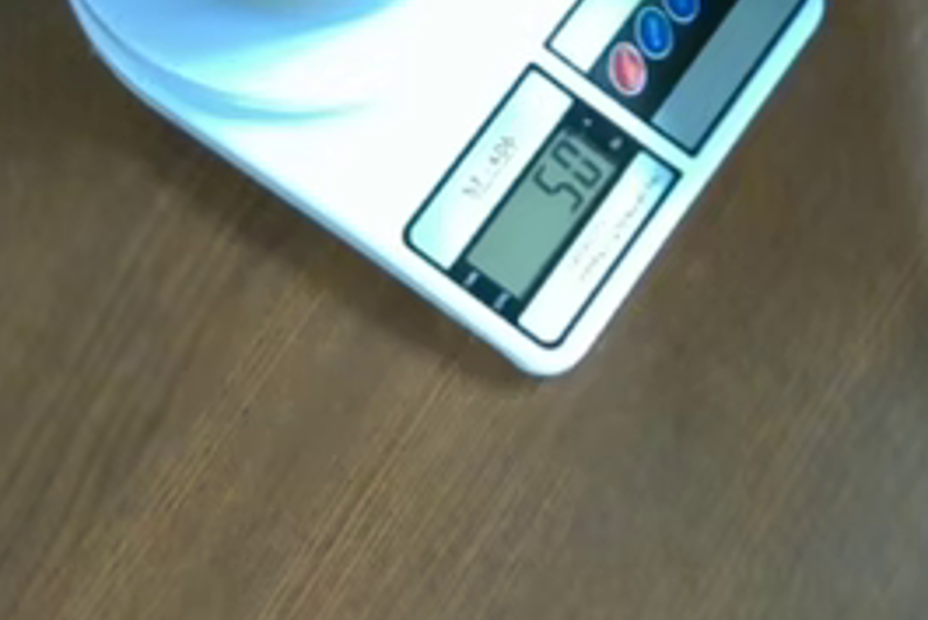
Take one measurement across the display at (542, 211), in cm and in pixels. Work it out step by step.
Physical span ~ 5.1 cm
Endpoints: (493, 278), (593, 143)
Span in pixels = sqrt((593 - 493)**2 + (278 - 143)**2) = 168 px
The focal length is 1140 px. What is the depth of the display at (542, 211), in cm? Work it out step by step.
Distance from the camera = focal length * physical span / span in pixels = 1140 * 5.1 / 168 = 34.6 cm
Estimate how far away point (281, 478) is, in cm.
33.4
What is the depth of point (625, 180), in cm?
33.3
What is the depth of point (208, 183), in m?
0.35
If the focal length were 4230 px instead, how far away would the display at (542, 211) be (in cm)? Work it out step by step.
Distance from the camera = focal length * physical span / span in pixels = 4230 * 5.1 / 168 = 128.4 cm
